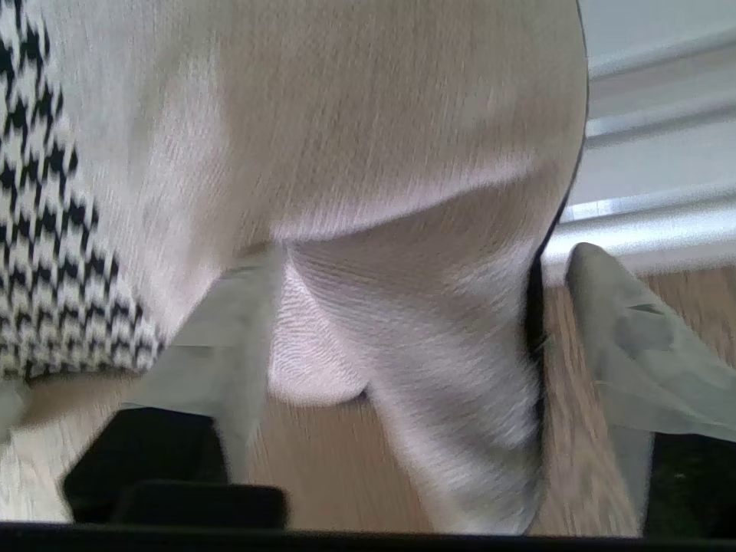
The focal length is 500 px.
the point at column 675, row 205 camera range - 9.5 inches
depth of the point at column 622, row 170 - 9.7 inches
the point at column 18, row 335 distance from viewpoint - 11.1 inches
